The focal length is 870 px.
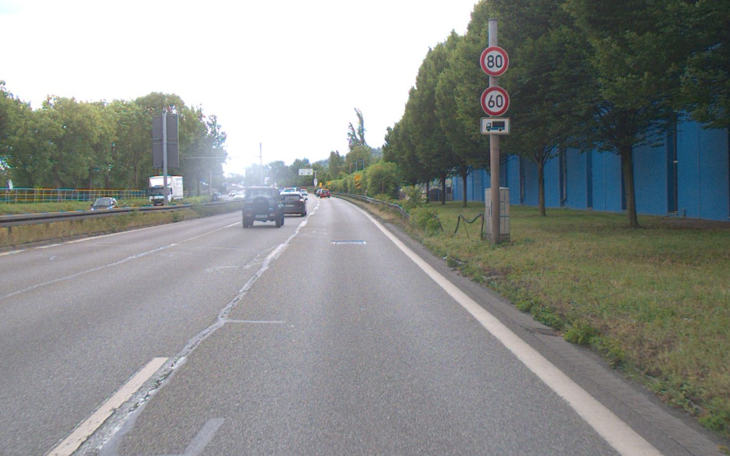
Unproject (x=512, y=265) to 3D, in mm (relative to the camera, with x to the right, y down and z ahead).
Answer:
(2940, 706, 17371)

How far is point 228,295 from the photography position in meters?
13.0

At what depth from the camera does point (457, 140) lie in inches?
2197

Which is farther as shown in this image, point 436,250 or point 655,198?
point 655,198

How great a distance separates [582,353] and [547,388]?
6.14 feet

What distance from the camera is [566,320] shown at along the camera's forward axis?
408 inches

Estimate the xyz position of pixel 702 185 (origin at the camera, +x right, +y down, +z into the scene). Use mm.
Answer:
(14241, -1714, 36727)

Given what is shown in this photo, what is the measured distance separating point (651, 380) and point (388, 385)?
2373 millimetres

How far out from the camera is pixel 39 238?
25.9m

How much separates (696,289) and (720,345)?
353 cm

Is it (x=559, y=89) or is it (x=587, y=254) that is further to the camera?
(x=559, y=89)

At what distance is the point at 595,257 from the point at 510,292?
5.15 meters

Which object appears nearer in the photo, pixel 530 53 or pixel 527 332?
pixel 527 332

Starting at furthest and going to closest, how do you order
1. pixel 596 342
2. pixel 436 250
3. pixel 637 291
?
pixel 436 250 → pixel 637 291 → pixel 596 342

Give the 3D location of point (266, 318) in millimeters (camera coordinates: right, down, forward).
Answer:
(-1225, 1077, 10889)

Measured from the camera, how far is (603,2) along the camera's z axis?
16050mm

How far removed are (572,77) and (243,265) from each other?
13.3 meters

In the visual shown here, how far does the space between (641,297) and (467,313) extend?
7.08 feet

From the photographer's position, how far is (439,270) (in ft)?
57.5

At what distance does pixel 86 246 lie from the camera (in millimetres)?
25001

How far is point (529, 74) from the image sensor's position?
28.0 meters

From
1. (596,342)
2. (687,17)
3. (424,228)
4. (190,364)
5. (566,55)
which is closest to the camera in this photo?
(190,364)

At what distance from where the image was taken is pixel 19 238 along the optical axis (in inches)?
982
